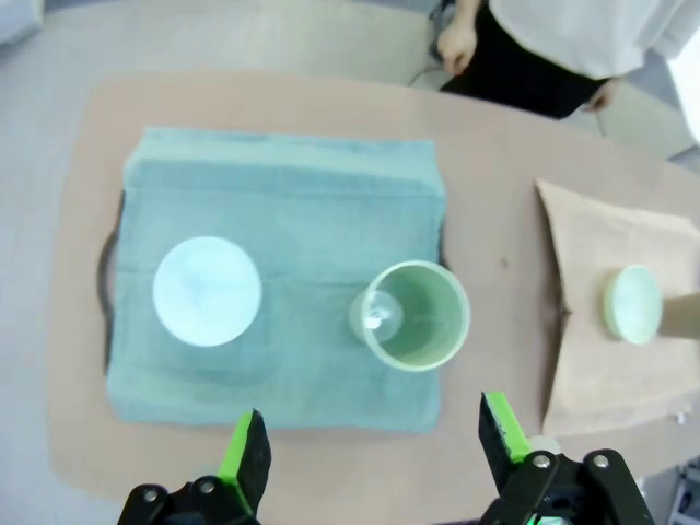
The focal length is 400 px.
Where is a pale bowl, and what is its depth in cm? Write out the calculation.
Location: (206, 291)
Endpoints: (207, 236), (207, 346)
Size in the image = 346 - 236 = 110 px
True size ≈ 12.4 cm
Depth = focal length * true size / size in the image = 400 * 12.4 / 110 = 45.1 cm
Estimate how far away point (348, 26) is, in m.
1.441
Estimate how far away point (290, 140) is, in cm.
49.1
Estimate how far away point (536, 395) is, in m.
0.535
